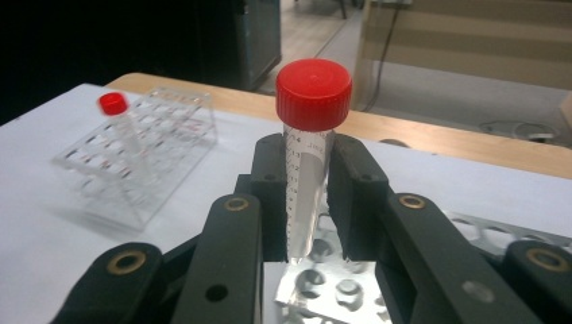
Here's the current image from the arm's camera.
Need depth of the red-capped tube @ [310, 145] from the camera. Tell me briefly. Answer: Approximately 0.08 meters.
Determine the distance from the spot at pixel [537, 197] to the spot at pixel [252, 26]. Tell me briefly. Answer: It's about 1.55 meters.
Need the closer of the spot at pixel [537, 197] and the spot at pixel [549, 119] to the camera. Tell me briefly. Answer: Should be the spot at pixel [537, 197].
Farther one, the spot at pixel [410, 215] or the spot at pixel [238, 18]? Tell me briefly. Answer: I think the spot at pixel [238, 18].
